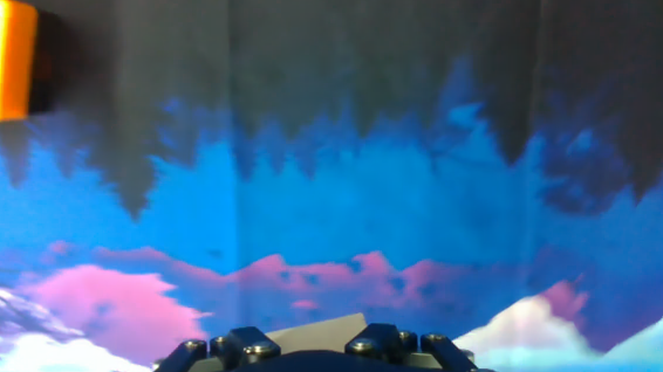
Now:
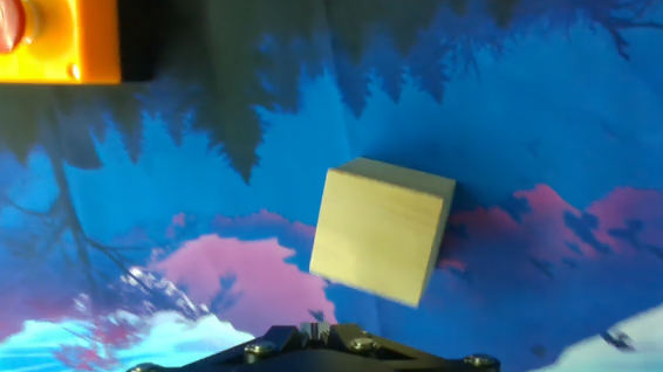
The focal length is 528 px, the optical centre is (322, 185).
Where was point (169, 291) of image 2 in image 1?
[37, 314]
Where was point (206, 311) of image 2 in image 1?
[78, 335]
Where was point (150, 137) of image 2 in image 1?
[37, 167]
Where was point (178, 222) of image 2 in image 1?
[56, 249]
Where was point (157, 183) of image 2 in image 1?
[38, 210]
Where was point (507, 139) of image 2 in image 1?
[356, 215]
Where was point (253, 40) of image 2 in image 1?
[159, 100]
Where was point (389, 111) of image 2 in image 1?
[271, 181]
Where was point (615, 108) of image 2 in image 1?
[429, 204]
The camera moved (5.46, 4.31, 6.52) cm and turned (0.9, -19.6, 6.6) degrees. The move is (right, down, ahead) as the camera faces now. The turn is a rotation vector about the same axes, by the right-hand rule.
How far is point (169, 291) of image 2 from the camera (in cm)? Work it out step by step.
Same point in image 1: (37, 314)
Lens distortion: small
Without the rotation = (37, 314) rotated by (-0.9, 19.6, -6.6) degrees = (254, 328)
Parallax in x = 254 − 169 = 85 px
Pixels from centre = 254 − 322 = -68 px
Depth = (focal length × move right − pixels from centre × move ahead) / parallax = (528 × 5.46 − (-68) × 6.52) / 85 = (2882.88 − (-443.36)) / 85 = 3326.24 / 85 = 39.1 cm
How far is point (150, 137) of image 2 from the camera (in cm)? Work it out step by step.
Same point in image 1: (37, 167)
Lens distortion: small
Without the rotation = (37, 167) rotated by (-0.9, 19.6, -6.6) degrees = (241, 196)
Parallax in x = 241 − 150 = 91 px
Pixels from centre = 241 − 322 = -81 px
Depth = (focal length × move right − pixels from centre × move ahead) / parallax = (528 × 5.46 − (-81) × 6.52) / 91 = (2882.88 − (-528.12)) / 91 = 3411 / 91 = 37.5 cm
